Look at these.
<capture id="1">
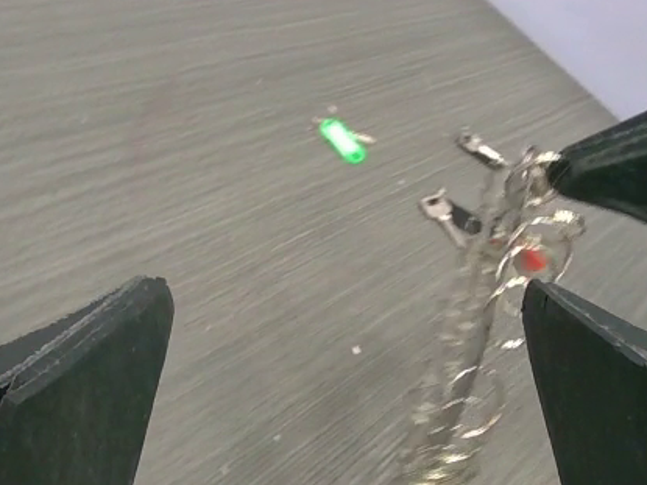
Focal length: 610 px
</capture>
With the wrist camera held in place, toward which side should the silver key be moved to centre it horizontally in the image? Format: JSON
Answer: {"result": "left"}
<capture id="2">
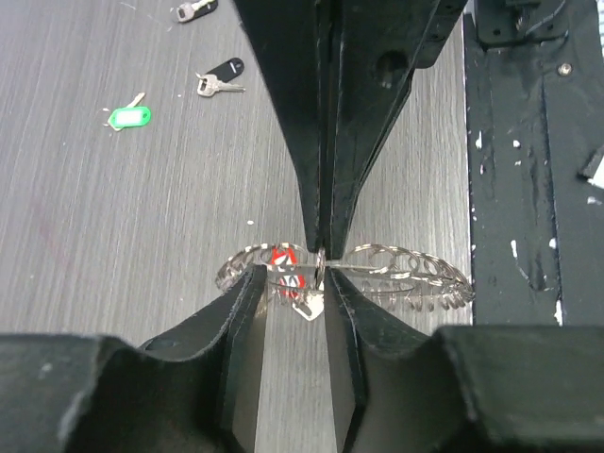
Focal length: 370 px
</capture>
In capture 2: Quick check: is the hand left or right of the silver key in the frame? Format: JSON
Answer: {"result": "right"}
